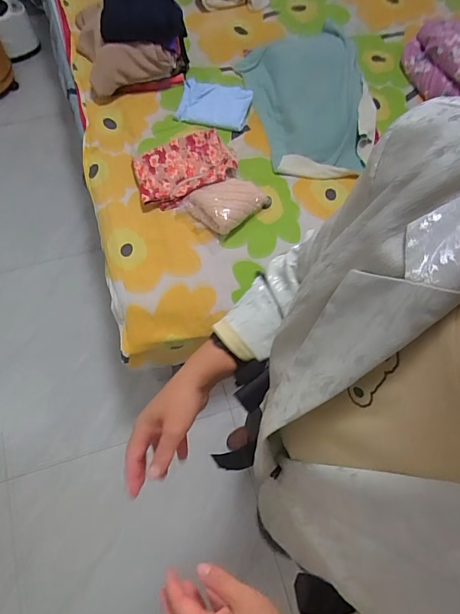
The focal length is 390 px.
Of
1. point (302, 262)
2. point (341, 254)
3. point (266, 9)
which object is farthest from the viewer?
point (266, 9)

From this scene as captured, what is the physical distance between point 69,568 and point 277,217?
1333mm

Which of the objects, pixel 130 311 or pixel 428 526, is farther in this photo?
pixel 130 311

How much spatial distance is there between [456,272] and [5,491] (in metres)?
1.59

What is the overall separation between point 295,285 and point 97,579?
4.495ft

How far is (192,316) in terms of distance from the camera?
103.4 cm

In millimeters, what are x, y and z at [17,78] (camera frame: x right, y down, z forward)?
(-1167, -1251, 2134)

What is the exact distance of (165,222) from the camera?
113.9cm

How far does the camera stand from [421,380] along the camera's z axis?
0.766 ft

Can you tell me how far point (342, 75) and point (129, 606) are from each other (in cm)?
186.5

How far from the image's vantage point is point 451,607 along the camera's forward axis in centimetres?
22.2

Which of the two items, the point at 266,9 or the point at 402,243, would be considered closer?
the point at 402,243

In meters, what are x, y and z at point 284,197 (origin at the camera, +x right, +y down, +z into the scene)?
(0.158, -0.319, 1.138)

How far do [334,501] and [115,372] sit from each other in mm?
1436

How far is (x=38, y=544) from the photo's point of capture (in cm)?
132.2

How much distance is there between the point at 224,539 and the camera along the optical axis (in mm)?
1362

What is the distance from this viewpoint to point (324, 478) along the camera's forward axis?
0.31 m

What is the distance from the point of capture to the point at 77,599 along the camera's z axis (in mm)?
1272

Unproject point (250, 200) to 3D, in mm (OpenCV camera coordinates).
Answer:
(58, -295, 1079)

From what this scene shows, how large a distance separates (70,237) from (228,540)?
1.40 meters

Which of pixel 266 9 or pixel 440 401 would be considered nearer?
pixel 440 401

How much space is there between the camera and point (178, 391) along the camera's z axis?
0.44 m

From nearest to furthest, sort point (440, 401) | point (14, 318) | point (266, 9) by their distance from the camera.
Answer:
point (440, 401) < point (266, 9) < point (14, 318)
